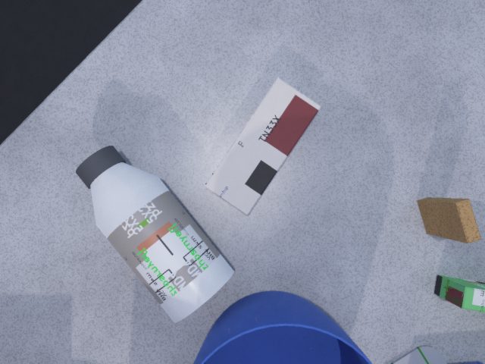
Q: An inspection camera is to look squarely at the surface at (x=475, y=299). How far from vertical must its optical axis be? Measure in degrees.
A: 0
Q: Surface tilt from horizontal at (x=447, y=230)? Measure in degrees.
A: 90
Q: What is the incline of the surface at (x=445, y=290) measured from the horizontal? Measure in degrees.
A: 90
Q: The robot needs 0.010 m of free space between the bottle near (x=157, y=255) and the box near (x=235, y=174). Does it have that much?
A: yes
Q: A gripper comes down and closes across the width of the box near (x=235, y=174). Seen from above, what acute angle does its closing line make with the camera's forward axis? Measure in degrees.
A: 56
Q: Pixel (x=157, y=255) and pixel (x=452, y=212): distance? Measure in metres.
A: 0.181
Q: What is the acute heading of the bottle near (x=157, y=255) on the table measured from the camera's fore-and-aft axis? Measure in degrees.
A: 37
